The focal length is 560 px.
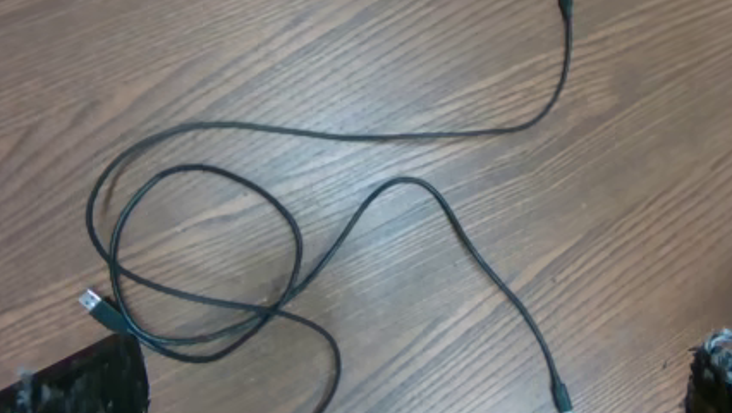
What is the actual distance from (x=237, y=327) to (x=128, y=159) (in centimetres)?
16.0

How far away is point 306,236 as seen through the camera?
0.469 m

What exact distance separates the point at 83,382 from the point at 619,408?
49.9 cm

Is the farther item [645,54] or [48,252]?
[645,54]

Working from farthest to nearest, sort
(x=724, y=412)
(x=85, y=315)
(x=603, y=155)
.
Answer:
(x=603, y=155) → (x=85, y=315) → (x=724, y=412)

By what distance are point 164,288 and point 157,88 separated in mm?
160

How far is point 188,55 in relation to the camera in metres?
0.470

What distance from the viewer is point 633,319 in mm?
486

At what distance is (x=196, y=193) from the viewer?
1.526 ft

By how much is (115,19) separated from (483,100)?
1.029ft

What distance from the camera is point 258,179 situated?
469 millimetres

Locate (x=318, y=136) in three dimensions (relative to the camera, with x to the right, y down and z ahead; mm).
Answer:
(-38, -59, 473)

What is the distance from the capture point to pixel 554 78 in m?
0.492

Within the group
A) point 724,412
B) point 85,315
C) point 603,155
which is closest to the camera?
point 724,412

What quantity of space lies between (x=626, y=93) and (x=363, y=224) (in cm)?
27.4

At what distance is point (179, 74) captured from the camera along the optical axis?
0.469 m

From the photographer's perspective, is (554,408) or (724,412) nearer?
(724,412)

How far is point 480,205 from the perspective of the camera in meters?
0.481

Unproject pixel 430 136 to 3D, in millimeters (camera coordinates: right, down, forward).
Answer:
(57, -61, 481)

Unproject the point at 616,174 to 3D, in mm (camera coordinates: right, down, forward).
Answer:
(230, -29, 491)

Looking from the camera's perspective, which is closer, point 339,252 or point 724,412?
point 724,412

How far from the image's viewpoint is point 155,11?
1.542 ft

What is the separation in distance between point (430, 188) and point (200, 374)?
235mm
